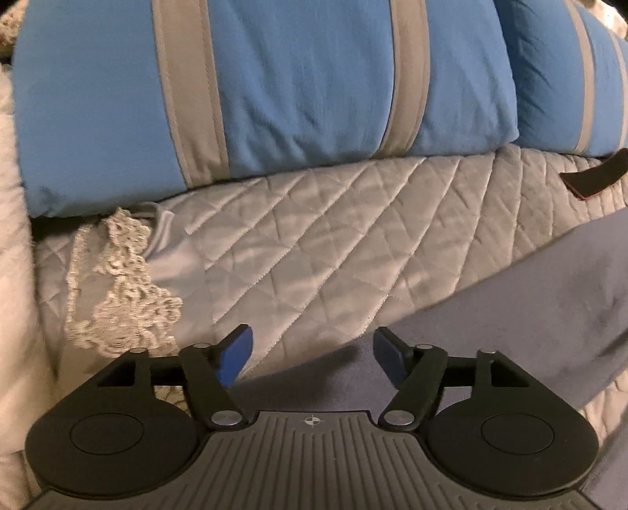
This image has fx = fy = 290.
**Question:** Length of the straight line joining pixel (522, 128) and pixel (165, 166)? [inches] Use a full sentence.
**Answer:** In the real scene, pixel (522, 128) and pixel (165, 166) are separated by 18.3 in, point to point.

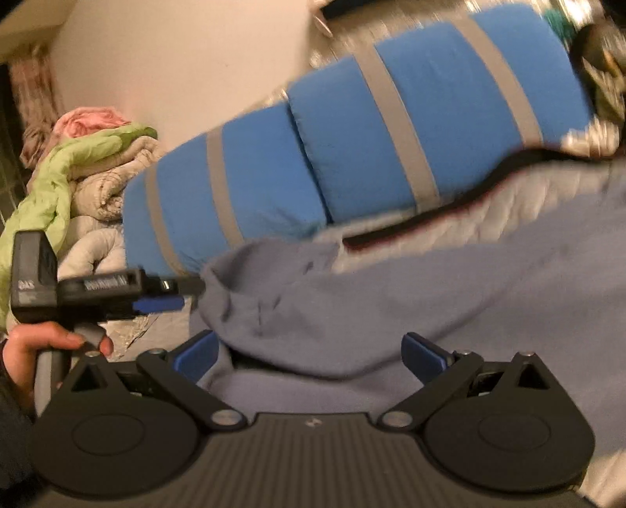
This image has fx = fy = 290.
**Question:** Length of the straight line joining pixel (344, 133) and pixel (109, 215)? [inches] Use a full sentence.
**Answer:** In the real scene, pixel (344, 133) and pixel (109, 215) are separated by 28.9 in, point to point.

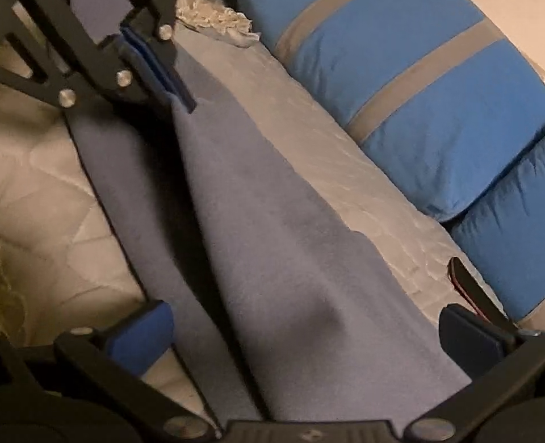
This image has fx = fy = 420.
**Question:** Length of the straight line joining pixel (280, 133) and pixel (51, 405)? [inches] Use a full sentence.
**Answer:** In the real scene, pixel (280, 133) and pixel (51, 405) are separated by 16.9 in, point to point.

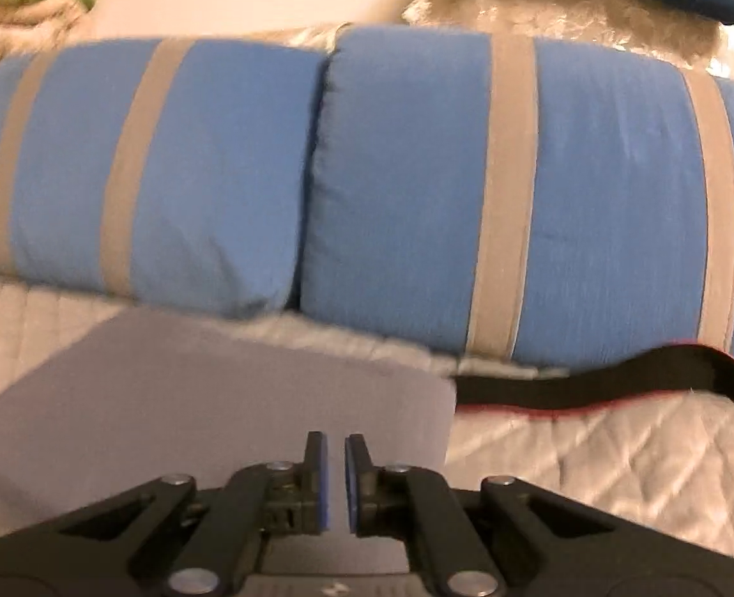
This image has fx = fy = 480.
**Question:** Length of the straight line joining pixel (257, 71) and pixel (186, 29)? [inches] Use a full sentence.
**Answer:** In the real scene, pixel (257, 71) and pixel (186, 29) are separated by 19.4 in, point to point.

